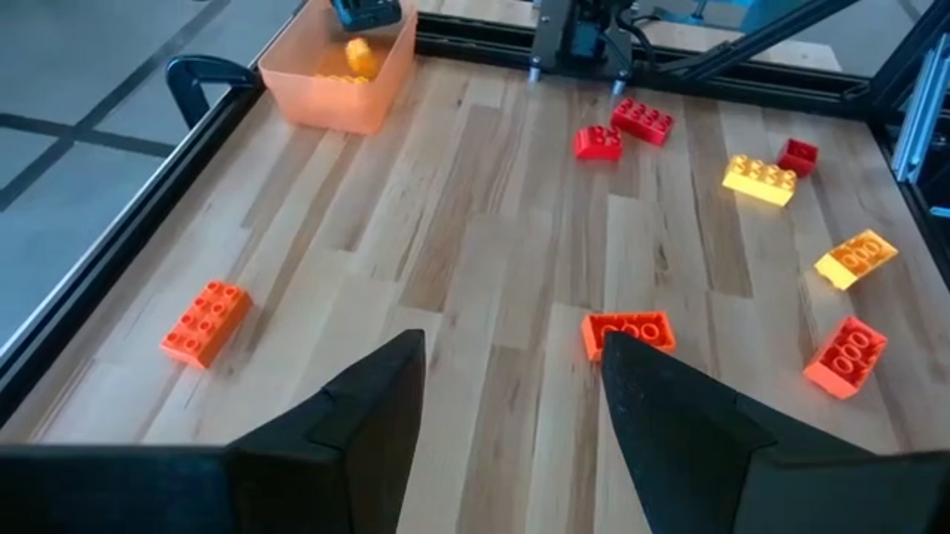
Would the orange-red block @ [213, 318] have to shift left in the image to move horizontally toward the orange brick @ [644, 325]? -> No
If the image were mirrored left-to-right, which side would the orange-red block @ [213, 318] be on relative to the orange brick @ [644, 325], right or left? -> Right
